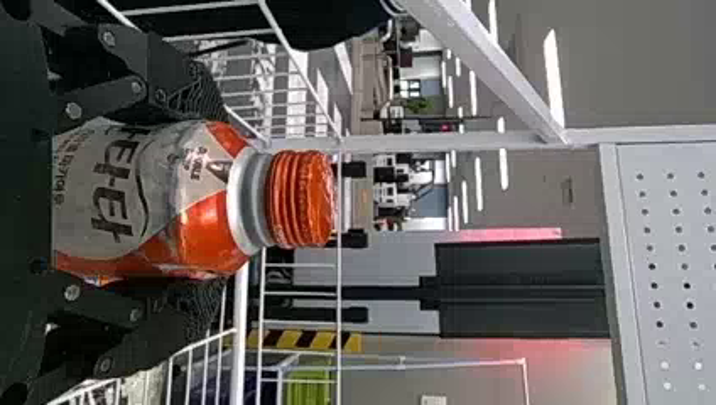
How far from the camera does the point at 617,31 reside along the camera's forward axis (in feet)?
9.28

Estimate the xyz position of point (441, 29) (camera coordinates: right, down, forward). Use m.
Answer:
(0.040, -0.082, 0.173)

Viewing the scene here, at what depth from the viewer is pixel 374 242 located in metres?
1.97

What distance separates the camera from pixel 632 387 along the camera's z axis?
300 millimetres

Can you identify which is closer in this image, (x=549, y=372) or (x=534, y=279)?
(x=534, y=279)

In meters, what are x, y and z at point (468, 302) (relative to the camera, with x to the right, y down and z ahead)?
(0.366, 0.339, 1.212)

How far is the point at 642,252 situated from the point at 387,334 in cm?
167.0

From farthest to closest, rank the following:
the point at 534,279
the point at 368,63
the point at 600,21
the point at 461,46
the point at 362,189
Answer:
the point at 368,63
the point at 362,189
the point at 600,21
the point at 534,279
the point at 461,46

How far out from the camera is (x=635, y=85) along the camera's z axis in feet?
8.46

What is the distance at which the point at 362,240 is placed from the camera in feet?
5.01

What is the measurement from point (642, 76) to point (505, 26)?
3585mm

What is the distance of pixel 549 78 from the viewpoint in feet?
12.94

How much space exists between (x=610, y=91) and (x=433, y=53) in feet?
24.13

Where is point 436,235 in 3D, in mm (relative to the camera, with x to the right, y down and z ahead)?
(410, 180, 1918)

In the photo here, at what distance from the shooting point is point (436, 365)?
1.70 m

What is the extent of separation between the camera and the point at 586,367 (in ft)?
5.99

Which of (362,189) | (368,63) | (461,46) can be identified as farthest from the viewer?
(368,63)

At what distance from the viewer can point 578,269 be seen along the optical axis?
117.9 centimetres

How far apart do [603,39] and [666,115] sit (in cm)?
108.2

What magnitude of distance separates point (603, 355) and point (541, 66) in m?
3.42

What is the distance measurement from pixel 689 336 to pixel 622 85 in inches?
122.78

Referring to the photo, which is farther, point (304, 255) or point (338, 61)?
point (338, 61)

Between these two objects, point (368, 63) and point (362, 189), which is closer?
point (362, 189)
